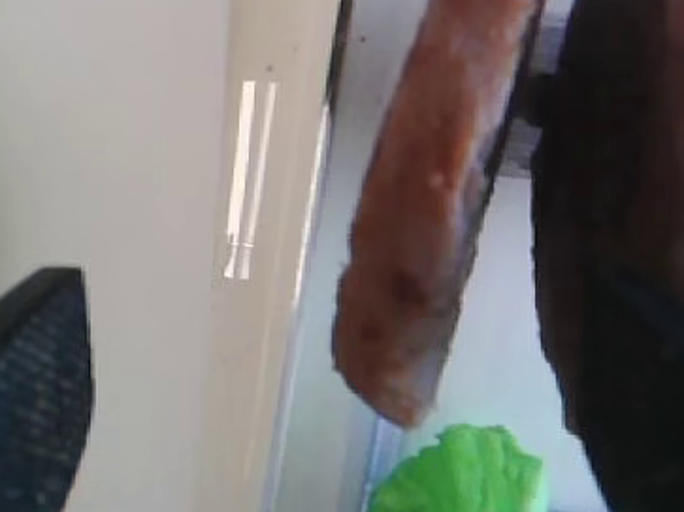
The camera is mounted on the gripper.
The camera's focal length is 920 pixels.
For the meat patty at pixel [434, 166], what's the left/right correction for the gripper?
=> Right by 13 mm
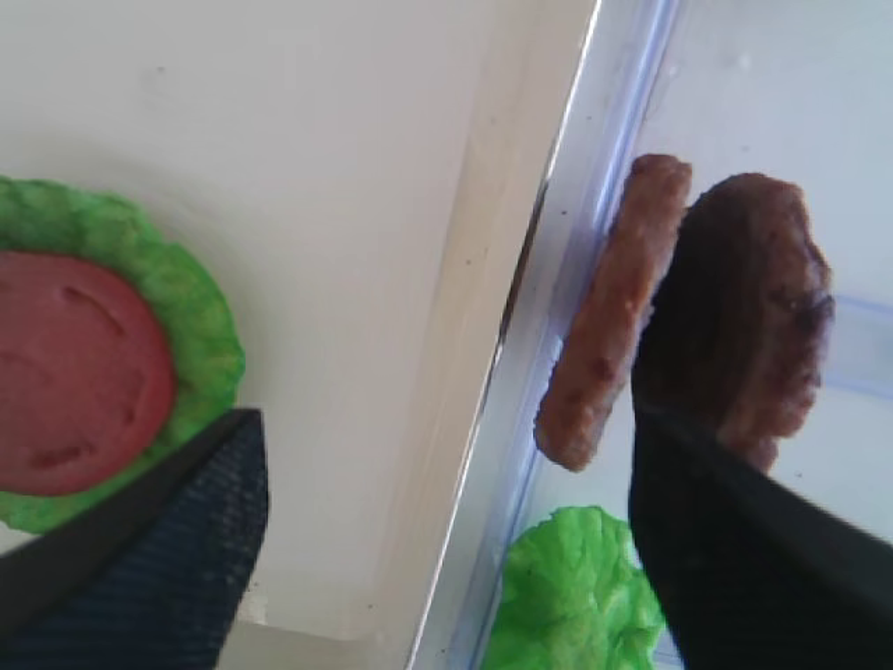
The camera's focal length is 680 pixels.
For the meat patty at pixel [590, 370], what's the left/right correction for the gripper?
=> Right by 32 mm
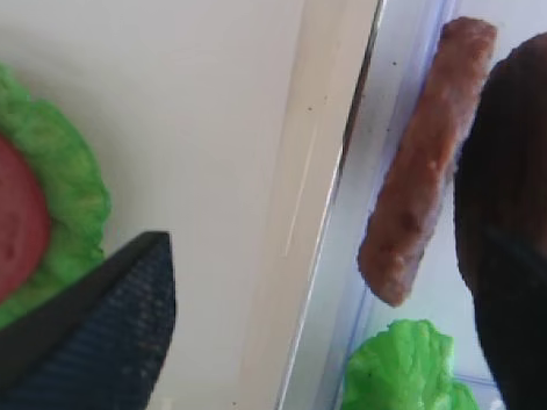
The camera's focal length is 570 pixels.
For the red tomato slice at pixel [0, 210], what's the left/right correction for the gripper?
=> Left by 115 mm
